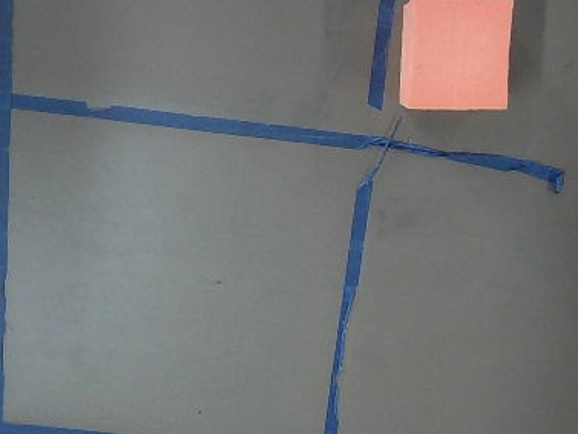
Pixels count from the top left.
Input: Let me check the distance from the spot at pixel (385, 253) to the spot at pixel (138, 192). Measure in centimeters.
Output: about 18 centimetres
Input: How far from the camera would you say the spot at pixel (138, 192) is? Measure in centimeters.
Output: about 50 centimetres
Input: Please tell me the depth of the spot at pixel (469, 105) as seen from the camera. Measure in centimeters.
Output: about 41 centimetres
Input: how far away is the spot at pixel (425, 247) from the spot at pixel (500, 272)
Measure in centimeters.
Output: about 6 centimetres
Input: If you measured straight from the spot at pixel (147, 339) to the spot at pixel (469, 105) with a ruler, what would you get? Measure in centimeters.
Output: about 28 centimetres
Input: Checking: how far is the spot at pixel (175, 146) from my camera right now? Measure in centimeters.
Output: about 49 centimetres
